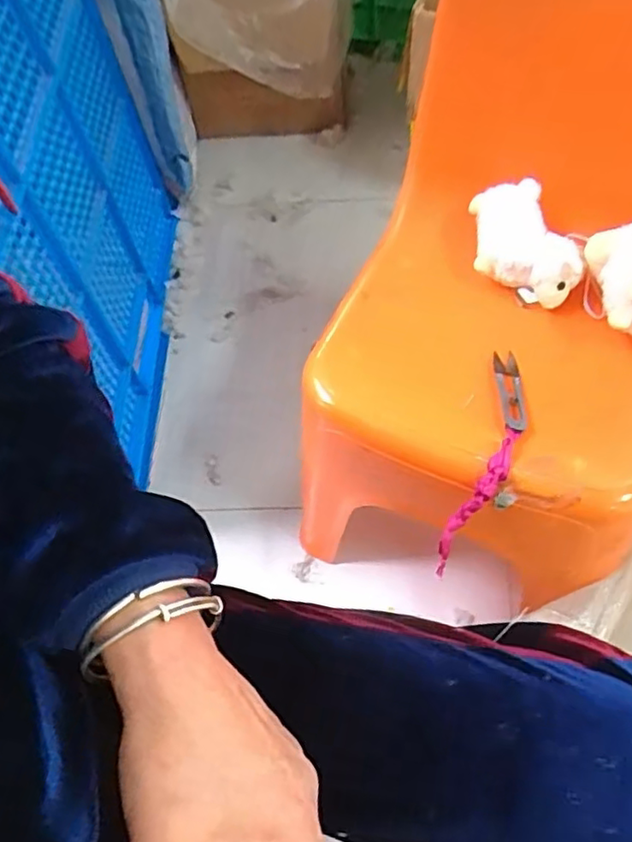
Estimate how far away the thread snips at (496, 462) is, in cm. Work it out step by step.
Opposite edges: (506, 356), (442, 574)
True size ≈ 19.5 cm
Size in pixels = √((506 - 442)² + (574 - 356)²) = 227 px
Focal length ≈ 620 px
Depth = focal length · true size / size in pixels = 620 · 19.5 / 227 = 53.3 cm
